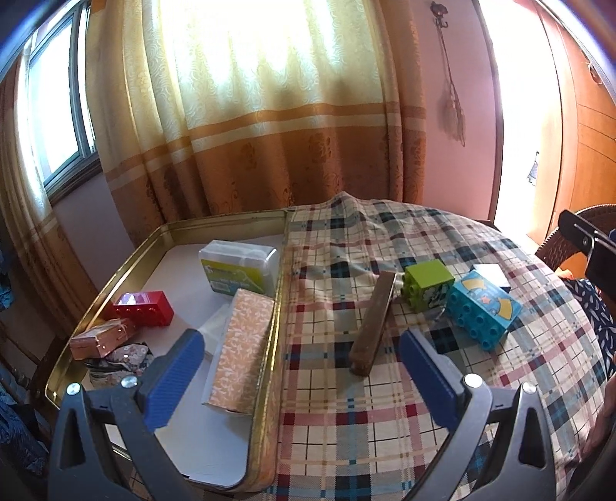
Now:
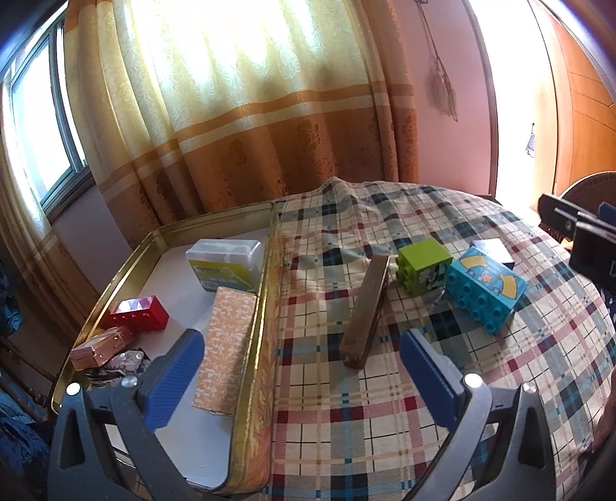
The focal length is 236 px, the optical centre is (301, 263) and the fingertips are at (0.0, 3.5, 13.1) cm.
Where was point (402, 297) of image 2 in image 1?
[405, 313]
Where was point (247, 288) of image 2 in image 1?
[261, 292]
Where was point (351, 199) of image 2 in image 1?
[359, 215]
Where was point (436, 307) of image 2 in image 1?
[436, 324]
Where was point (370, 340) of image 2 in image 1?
[376, 350]
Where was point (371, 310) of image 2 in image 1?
[379, 322]
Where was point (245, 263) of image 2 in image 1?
[261, 268]
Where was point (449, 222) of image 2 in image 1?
[451, 245]
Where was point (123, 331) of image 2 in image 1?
[126, 323]
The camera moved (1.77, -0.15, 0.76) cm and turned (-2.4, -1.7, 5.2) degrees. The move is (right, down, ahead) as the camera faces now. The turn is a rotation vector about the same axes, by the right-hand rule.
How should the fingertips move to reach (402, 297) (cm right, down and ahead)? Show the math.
Same point in image 1: (405, 313)
Lens distortion: too large to triangulate
Estimated depth ≈ 18.6 cm
Right of the camera ≈ 8.6 cm
Down from the camera ≈ 2.9 cm
Offset = (right, down, depth) − fingertips = (8.6, 2.9, 18.6) − (0.0, 3.5, 13.1) = (8.6, -0.6, 5.5) cm
Between the fingers? no
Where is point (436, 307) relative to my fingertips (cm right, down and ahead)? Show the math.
Same point in image 1: (436, 324)
Lens distortion: too large to triangulate
Estimated depth ≈ 16.7 cm
Right of the camera ≈ 11.0 cm
Down from the camera ≈ 3.6 cm
Offset = (right, down, depth) − fingertips = (11.0, 3.6, 16.7) − (0.0, 3.5, 13.1) = (11.0, 0.1, 3.6) cm
Between the fingers? no
